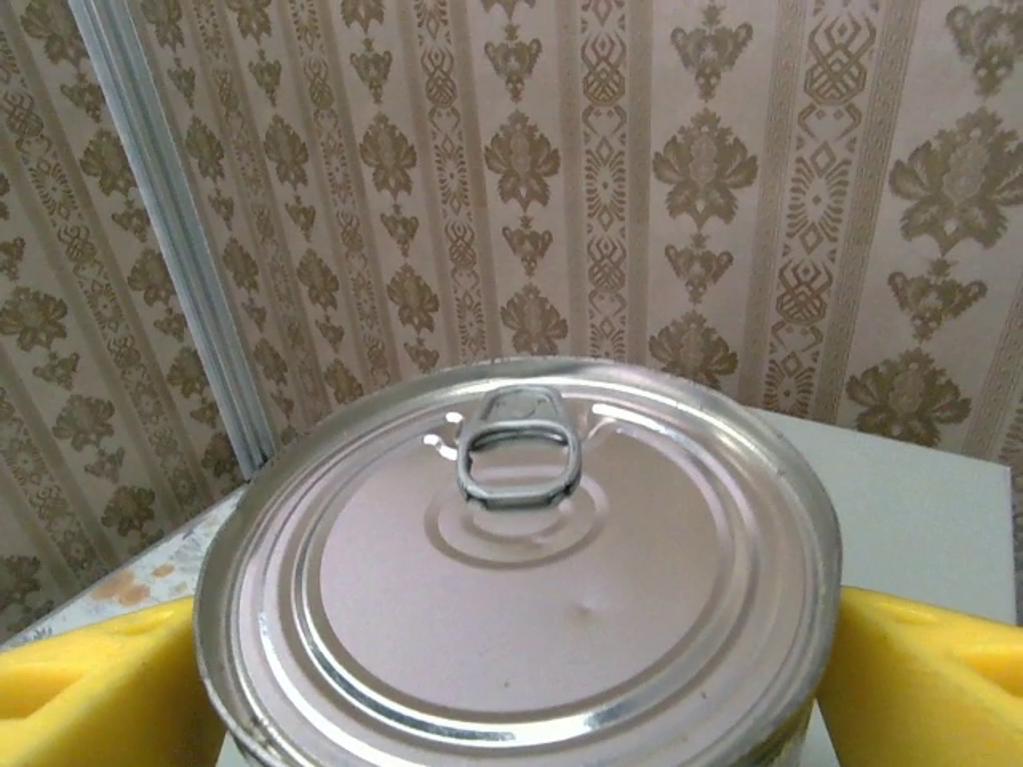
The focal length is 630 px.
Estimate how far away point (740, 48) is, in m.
0.357
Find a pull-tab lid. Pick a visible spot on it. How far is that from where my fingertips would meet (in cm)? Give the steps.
Where the fingertips would meet: pixel (524, 620), depth ≈ 9.3 cm
Pull-tab lid: pixel (534, 563), depth ≈ 8.4 cm
Forward = object depth - fingertip depth = 8.4 - 9.3 = -0.9 cm
Right of the fingertips ≈ 0.1 cm
Down from the fingertips ≈ -1.1 cm
Distance = sqrt(forward^2 + right^2 + down^2) = sqrt((-0.9)^2 + 0.1^2 + (-1.1)^2) = 1.4 cm
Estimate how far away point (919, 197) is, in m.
0.341
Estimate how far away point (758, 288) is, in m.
0.416
